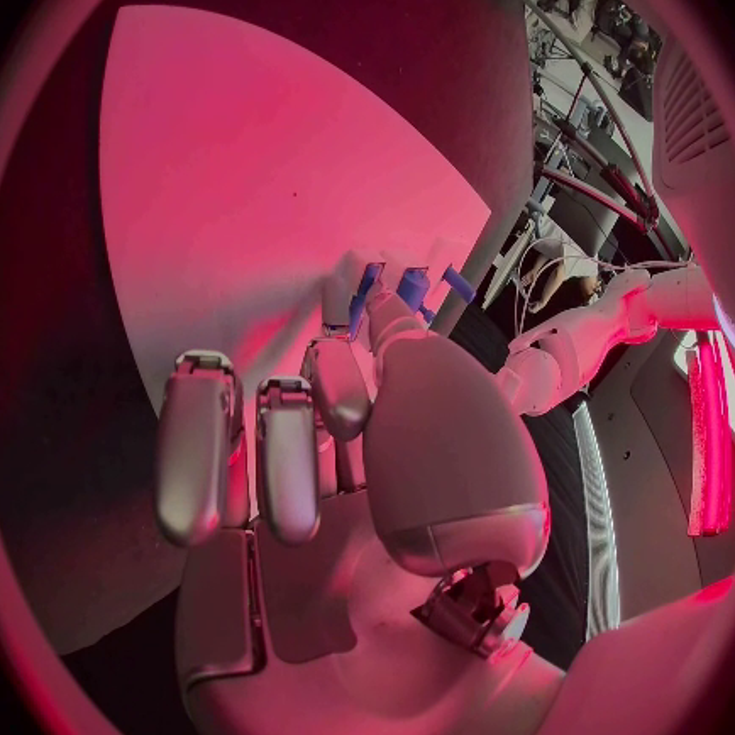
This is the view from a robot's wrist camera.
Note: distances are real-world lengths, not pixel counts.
### what is distance between the spot at (331, 153) and the spot at (300, 178)
Tell me briefly.
Looks like 0.016 metres.

### what is distance between the spot at (197, 178) and the spot at (303, 295)
Tell me briefly.
Looks like 0.072 metres.

### what is distance between the spot at (303, 303) and the spot at (500, 227)
Tell me briefly.
Looks like 0.479 metres.

### i need the depth for the spot at (331, 153)
Tell me briefly.
Estimated at 0.075 metres.

### In this photo, does the spot at (525, 183) lie less than 0.7 metres from the point the shot was taken from? Yes or no?
yes

### Find the depth of the spot at (300, 178). Tell me briefly.
0.074 metres from the camera.

